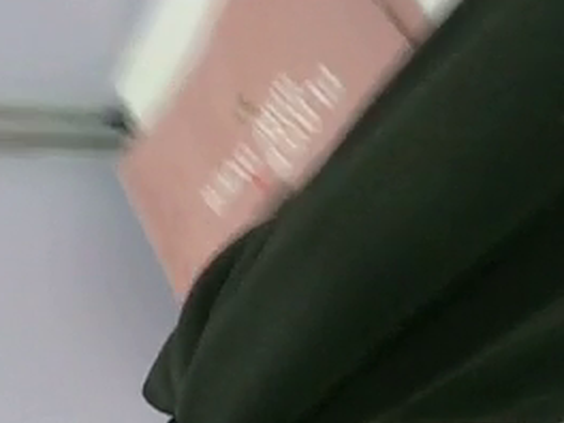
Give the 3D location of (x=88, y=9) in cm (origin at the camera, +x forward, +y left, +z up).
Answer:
(67.8, 15.4, 15.8)

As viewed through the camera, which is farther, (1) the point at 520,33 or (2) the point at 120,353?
(2) the point at 120,353

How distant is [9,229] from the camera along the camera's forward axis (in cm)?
64.3

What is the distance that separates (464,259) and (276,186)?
0.437 meters

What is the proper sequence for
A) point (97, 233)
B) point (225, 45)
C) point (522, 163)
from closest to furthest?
point (522, 163)
point (225, 45)
point (97, 233)

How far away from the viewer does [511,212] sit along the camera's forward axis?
0.363 ft

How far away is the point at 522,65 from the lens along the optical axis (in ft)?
0.362

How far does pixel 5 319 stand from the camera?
0.580 m

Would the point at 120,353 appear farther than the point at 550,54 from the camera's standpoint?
Yes

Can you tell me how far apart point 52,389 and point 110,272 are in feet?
0.428

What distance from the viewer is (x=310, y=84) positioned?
0.520 m

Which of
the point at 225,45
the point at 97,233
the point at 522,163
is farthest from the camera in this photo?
the point at 97,233

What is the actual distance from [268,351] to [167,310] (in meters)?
0.562

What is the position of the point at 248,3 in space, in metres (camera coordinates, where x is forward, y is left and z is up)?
(0.557, 0.023, 0.132)

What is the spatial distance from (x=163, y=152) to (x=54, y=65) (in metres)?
0.140

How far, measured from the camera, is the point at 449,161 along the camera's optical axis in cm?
11.0

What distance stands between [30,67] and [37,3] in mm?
61

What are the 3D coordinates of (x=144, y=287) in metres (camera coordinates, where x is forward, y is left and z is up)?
(0.669, 0.112, -0.062)

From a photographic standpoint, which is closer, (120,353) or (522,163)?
(522,163)

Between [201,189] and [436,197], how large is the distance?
0.502 metres

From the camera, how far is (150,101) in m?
0.696

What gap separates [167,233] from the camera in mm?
625

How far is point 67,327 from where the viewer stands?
23.75 inches
